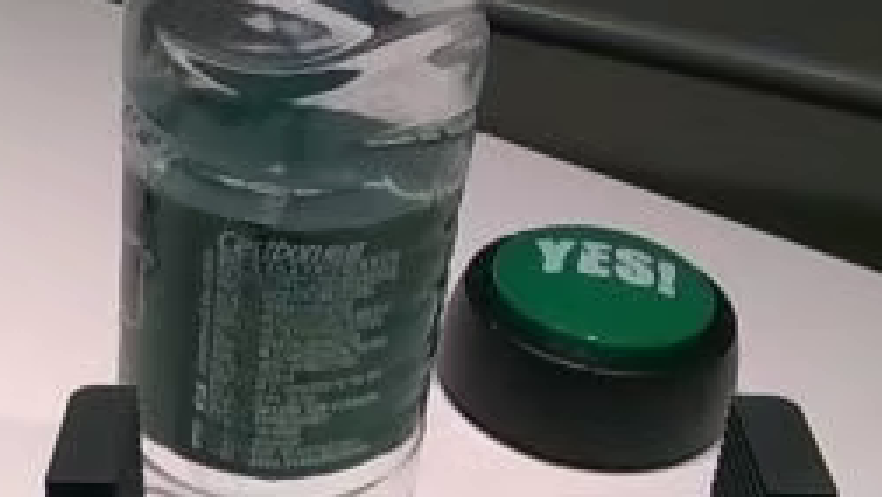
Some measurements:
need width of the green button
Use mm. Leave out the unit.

63

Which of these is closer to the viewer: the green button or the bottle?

bottle

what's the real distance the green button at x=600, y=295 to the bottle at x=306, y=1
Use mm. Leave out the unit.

194

